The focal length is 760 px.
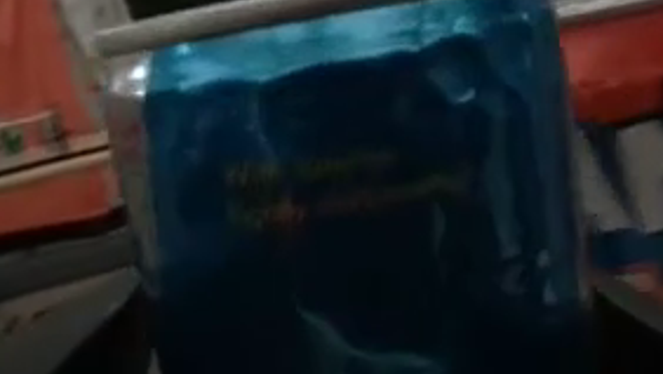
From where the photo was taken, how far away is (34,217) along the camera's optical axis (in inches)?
139.92

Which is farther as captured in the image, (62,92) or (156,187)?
(62,92)

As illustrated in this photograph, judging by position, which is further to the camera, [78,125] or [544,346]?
[78,125]

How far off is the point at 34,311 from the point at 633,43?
107.65 inches

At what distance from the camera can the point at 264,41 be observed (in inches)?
3.01

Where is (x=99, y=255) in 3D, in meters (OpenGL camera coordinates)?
(-0.732, -0.215, -2.376)

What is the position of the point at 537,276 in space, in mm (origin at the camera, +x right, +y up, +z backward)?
(21, -9, -81)

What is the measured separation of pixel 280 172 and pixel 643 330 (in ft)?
0.15

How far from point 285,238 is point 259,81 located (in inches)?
0.62

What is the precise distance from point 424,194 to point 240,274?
20mm

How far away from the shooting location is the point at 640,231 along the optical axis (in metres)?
0.17

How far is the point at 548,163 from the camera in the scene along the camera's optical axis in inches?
3.17

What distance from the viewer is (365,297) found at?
0.08 m

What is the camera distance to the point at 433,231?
7.6 cm

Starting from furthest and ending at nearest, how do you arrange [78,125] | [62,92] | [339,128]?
[62,92]
[78,125]
[339,128]

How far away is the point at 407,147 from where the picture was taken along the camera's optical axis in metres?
0.07

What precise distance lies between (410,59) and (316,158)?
0.01 metres

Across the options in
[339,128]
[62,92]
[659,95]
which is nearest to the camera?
[339,128]

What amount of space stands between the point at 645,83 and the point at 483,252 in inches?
4.07

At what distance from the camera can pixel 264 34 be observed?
0.08 m

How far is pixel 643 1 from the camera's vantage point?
0.547 feet

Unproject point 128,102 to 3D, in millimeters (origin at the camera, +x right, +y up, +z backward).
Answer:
(-22, 9, -80)

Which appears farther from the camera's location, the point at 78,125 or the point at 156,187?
the point at 78,125
